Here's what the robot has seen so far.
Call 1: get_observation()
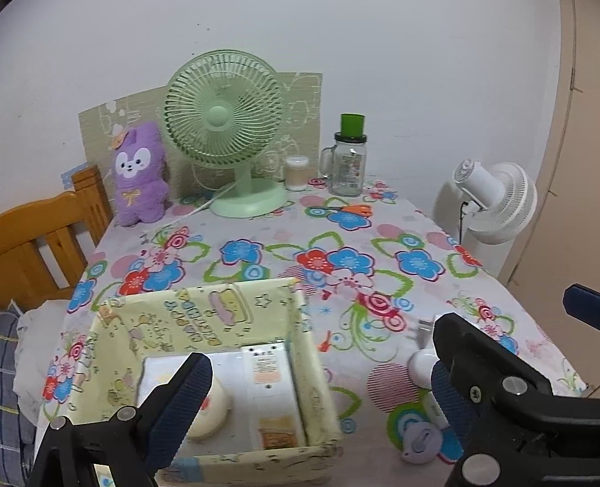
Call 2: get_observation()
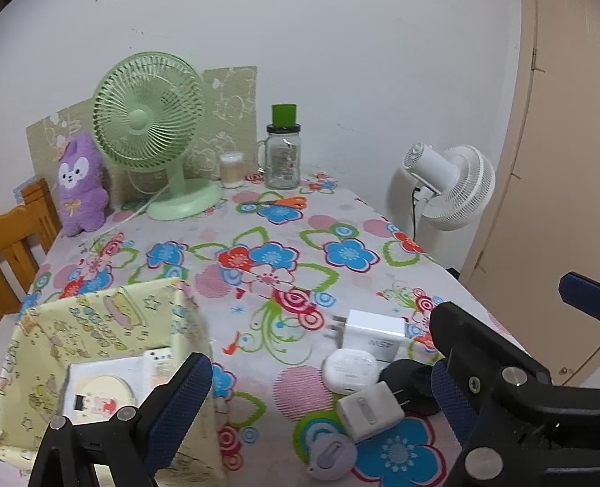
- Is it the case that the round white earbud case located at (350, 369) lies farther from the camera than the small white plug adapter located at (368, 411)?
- yes
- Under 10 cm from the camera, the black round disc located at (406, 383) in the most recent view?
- no
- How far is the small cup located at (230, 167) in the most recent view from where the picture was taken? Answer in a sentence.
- The small cup located at (230, 167) in the most recent view is at a depth of 60.3 cm.
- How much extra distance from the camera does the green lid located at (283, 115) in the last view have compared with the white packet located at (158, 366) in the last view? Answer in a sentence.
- The camera's distance to the green lid located at (283, 115) in the last view is greater than its distance to the white packet located at (158, 366) in the last view by 31.1 cm.
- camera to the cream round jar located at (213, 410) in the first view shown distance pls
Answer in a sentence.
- Measured from the camera, the cream round jar located at (213, 410) in the first view shown is 21.1 cm away.
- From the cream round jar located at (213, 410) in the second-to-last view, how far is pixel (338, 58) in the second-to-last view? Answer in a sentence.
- The straight-line distance between the cream round jar located at (213, 410) in the second-to-last view and pixel (338, 58) in the second-to-last view is 72.6 cm.
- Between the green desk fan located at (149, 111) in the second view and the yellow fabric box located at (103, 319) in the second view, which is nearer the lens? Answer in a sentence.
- Of the green desk fan located at (149, 111) in the second view and the yellow fabric box located at (103, 319) in the second view, the one nearer the lens is the yellow fabric box.
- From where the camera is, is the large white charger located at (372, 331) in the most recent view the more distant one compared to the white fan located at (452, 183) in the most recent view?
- no
